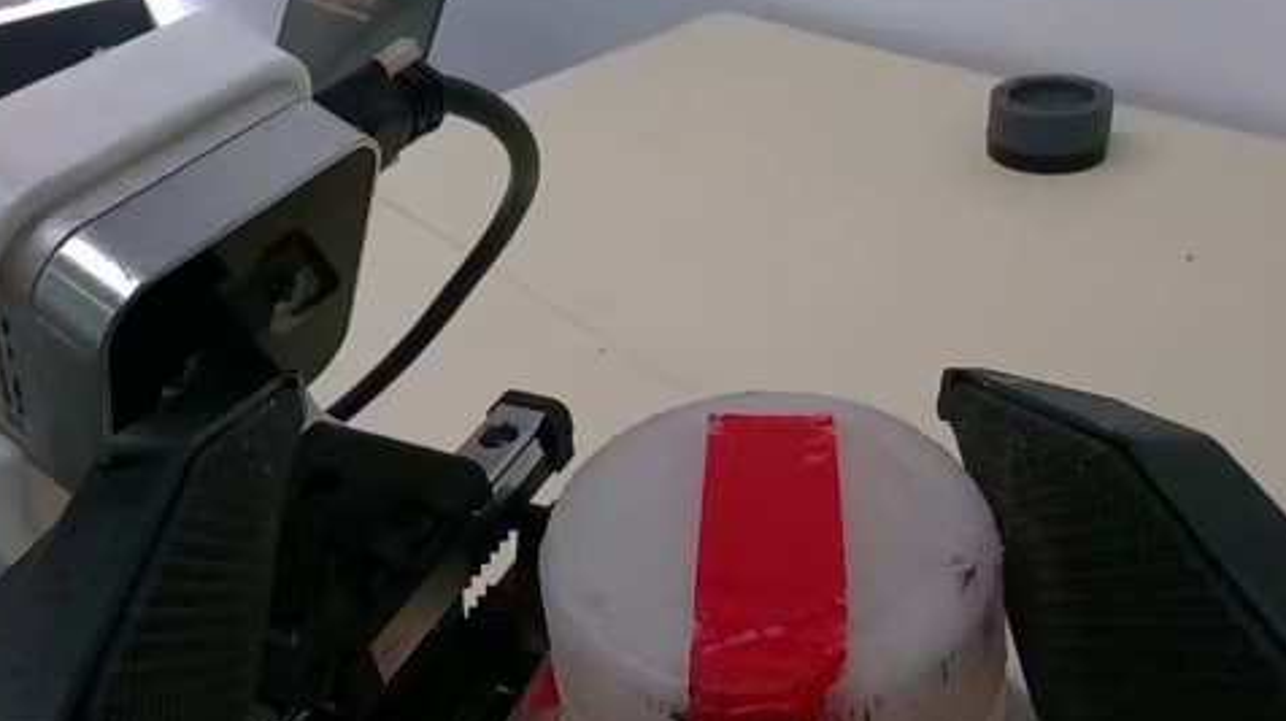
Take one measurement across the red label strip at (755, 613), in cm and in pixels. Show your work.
Real size ≈ 1.1 cm
Opposite edges: (694, 612), (848, 617)
Size in the image = √((848 - 694)² + (617 - 612)²) = 154 px
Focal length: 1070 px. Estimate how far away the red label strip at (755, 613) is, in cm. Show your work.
Distance = focal length × real size / size in the image = 1070 × 1.1 / 154 = 7.6 cm
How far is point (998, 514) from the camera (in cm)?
9.5
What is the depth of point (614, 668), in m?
0.077
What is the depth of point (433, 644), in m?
0.144
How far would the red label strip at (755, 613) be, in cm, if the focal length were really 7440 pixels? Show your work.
Distance = focal length × real size / size in the image = 7440 × 1.1 / 154 = 53.1 cm
